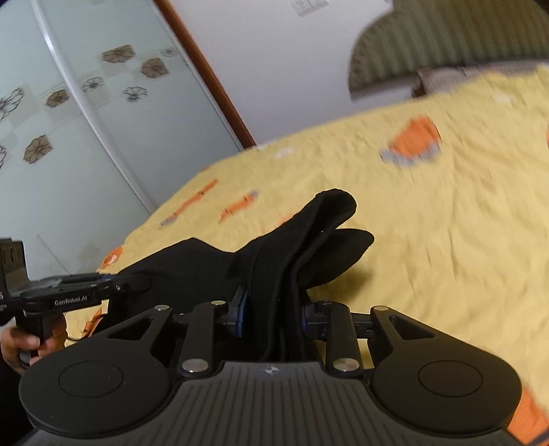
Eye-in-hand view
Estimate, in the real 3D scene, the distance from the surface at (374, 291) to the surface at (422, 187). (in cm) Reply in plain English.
The direct distance between the surface at (374, 291) and the surface at (422, 187) works out to 15.4 centimeters.

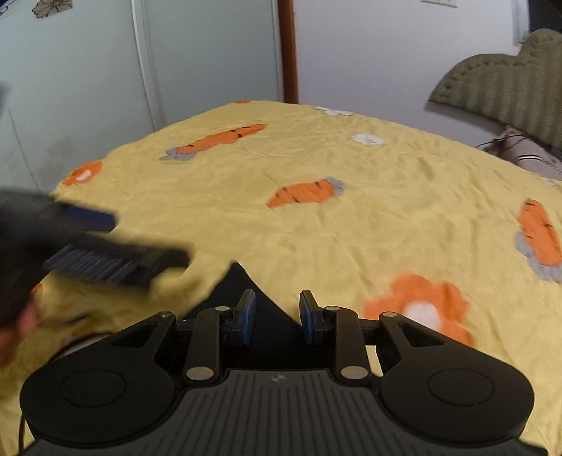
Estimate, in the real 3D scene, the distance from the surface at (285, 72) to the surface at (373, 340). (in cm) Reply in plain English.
The direct distance between the surface at (285, 72) and the surface at (373, 340) works out to 137.5 centimeters.

